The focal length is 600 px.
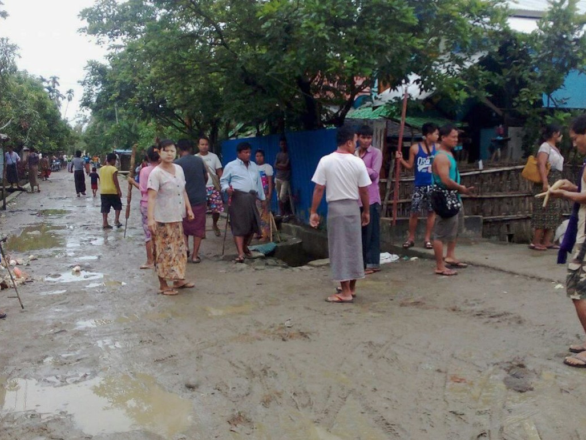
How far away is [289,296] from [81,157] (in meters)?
18.8

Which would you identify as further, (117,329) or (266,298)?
(266,298)

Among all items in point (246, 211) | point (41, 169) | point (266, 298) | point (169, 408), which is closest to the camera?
point (169, 408)

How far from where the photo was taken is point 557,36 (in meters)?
9.29

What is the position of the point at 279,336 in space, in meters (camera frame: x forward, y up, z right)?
(4.97, -0.97, -0.11)

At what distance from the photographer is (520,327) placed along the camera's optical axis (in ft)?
16.2

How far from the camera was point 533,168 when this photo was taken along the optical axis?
7679 mm

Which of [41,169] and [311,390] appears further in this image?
[41,169]

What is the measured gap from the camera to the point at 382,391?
380cm

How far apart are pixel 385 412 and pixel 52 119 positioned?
43.8m

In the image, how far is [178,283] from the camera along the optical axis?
692cm

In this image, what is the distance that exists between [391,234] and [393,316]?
3684 millimetres

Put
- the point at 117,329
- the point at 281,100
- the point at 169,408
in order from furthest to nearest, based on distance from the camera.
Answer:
the point at 281,100
the point at 117,329
the point at 169,408

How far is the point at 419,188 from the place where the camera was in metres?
7.92

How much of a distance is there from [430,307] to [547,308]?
1.07 m

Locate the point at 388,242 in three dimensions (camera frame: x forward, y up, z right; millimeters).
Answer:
(9006, -335, 1459)

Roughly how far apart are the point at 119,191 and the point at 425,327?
341 inches

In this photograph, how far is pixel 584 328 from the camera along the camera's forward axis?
12.9ft

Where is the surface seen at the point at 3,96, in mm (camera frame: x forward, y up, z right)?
(20983, 4254, -9969)

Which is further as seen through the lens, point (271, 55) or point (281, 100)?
point (281, 100)

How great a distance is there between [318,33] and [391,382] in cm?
501

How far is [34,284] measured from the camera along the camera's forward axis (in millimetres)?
7326

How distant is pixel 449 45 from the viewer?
945 centimetres
